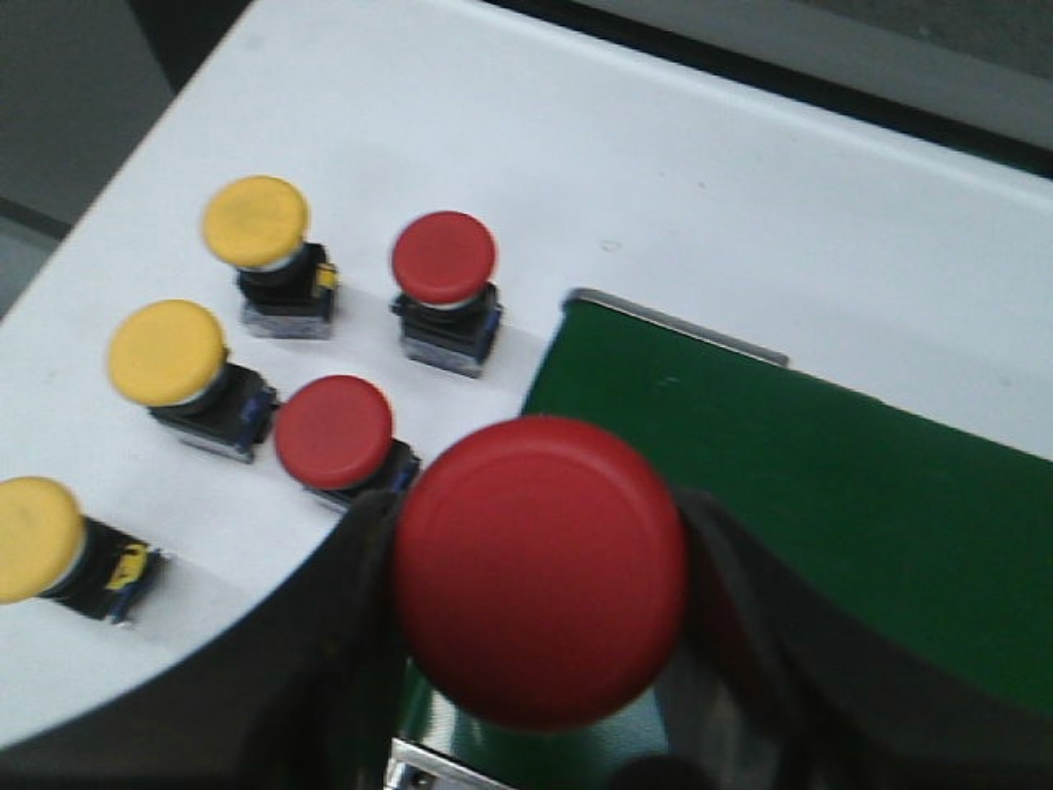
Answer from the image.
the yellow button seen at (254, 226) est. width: 3.7 cm
